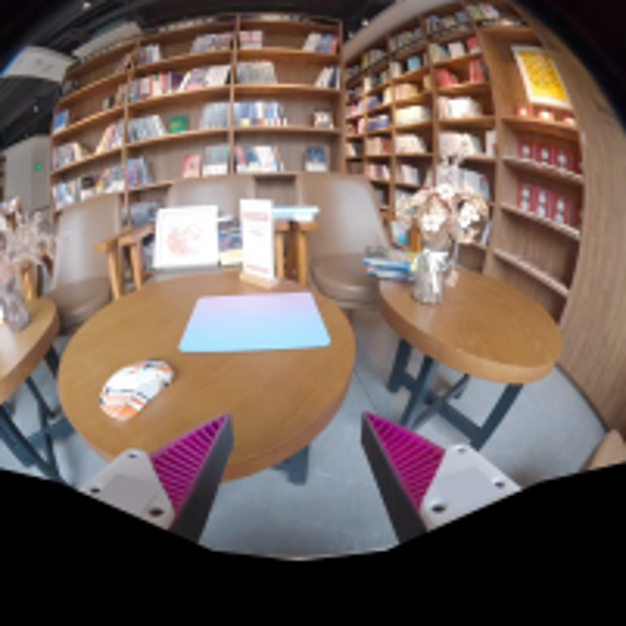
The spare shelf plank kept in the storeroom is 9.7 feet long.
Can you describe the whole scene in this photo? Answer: The photo shows a seating area with round wooden tables and chairs in front of tall shelves full of books. A pink and blue mat and a patterned computer mouse-shaped object lie on the middle table, and a vase of flowers stands on the table to the right. Two gripper fingers with magenta pads reach in from the bottom.
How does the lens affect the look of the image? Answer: Wide fisheye distortion with dark corners
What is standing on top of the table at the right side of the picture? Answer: A vase of dried-looking flowers
Note to self: check how much farther the point at column 344, row 194 is from the camera than the pale blue rectangular mat @ column 256, row 322. Answer: 0.768 metres
Find the depth of the point at column 493, row 443. Answer: 0.794 metres
From the viewpoint of this shot, is the round wooden table @ column 263, row 387 under 0.58 metres away? Answer: Yes
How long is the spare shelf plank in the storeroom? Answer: The spare shelf plank is 9.7 feet long.
